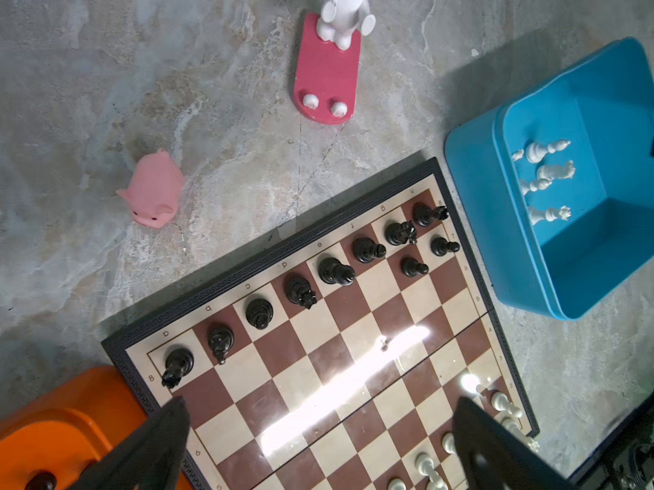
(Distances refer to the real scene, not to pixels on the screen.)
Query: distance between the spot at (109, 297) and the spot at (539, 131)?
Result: approximately 41.7 cm
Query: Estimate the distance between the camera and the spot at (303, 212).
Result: approximately 22.9 cm
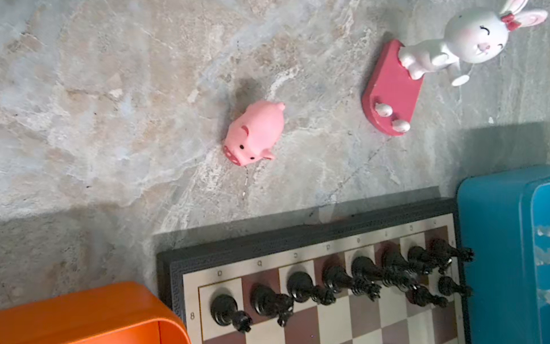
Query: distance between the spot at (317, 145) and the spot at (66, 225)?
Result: approximately 19.7 cm
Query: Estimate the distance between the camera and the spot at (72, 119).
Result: approximately 20.8 cm
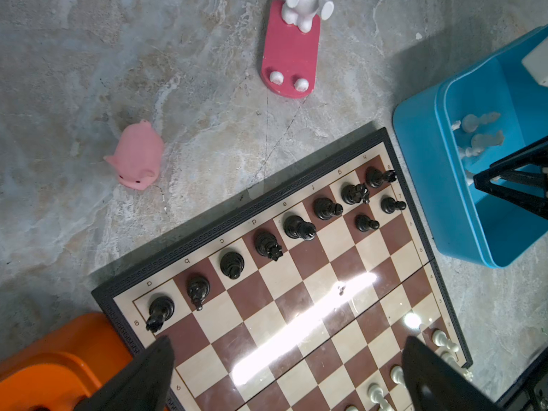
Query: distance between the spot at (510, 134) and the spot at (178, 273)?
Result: approximately 41.7 cm
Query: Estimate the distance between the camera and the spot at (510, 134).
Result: approximately 29.3 cm
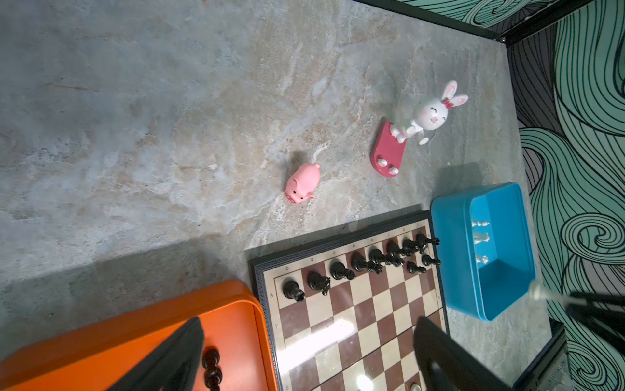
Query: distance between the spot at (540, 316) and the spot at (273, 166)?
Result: approximately 73.2 cm
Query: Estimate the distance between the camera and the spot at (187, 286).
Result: approximately 21.0 cm
